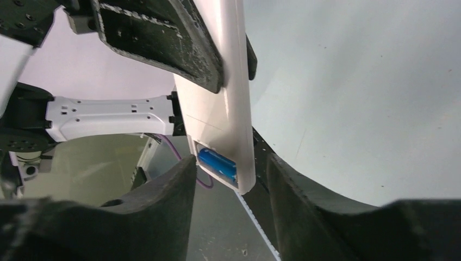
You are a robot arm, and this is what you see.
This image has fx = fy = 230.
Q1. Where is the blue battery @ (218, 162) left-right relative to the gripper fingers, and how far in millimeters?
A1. Left: 8mm.

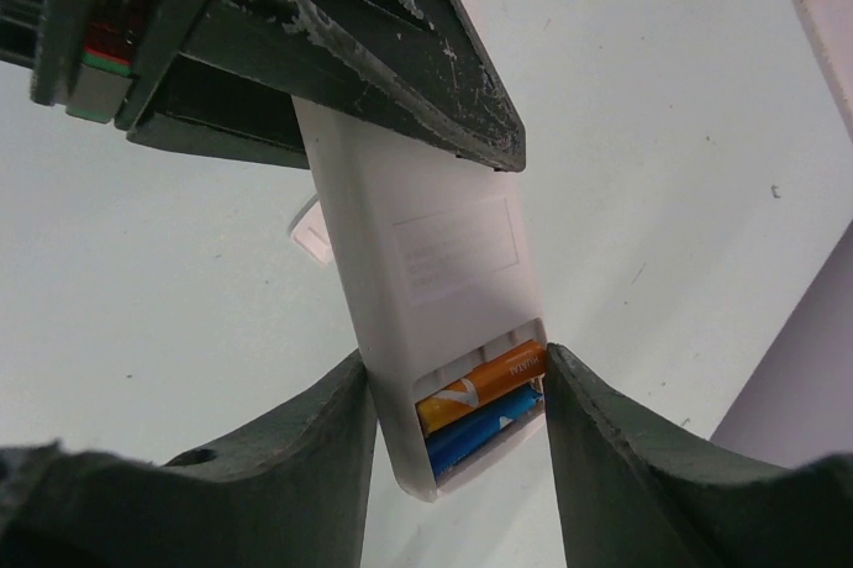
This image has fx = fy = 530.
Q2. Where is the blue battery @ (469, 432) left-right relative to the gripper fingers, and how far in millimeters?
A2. Right: 3mm.

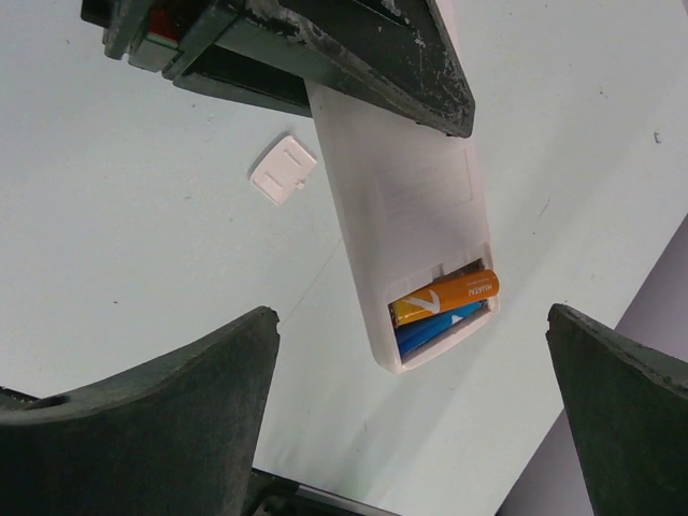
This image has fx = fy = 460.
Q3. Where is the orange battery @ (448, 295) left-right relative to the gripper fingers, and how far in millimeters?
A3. Right: 13mm.

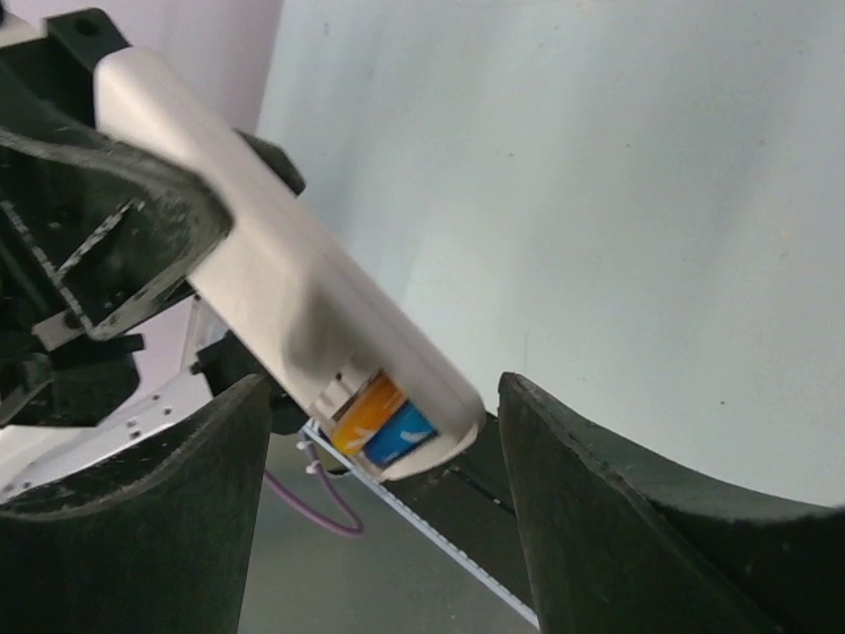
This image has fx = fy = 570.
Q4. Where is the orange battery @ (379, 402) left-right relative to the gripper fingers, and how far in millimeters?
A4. Left: 1mm.

